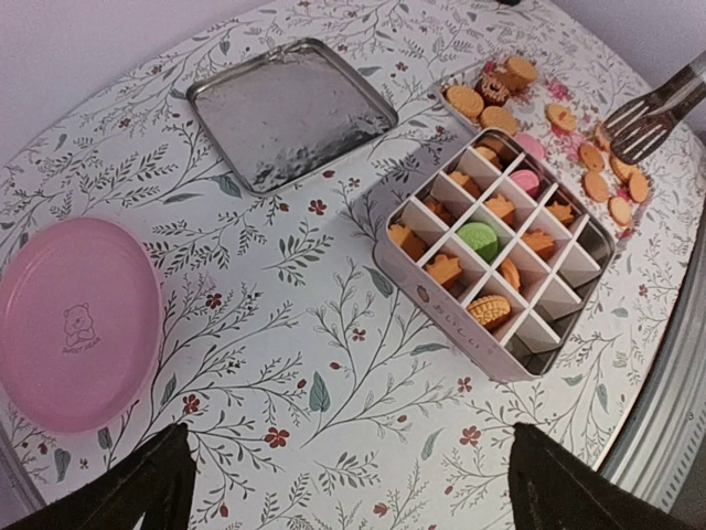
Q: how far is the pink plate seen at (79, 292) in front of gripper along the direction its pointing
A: 18.5 cm
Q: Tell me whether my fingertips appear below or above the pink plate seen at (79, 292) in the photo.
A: Below
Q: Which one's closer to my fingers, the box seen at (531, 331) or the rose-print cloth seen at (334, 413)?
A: The rose-print cloth
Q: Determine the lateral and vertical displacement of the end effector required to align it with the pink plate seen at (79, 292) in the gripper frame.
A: Left: 25.3 cm / down: 6.4 cm
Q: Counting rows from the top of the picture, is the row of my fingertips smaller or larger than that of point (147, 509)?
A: Smaller
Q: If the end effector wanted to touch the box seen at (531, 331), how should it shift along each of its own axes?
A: Right: 15.4 cm / down: 9.4 cm / forward: 17.6 cm
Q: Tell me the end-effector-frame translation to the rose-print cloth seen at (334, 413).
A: Left: 1.3 cm / down: 14.8 cm / forward: 14.3 cm
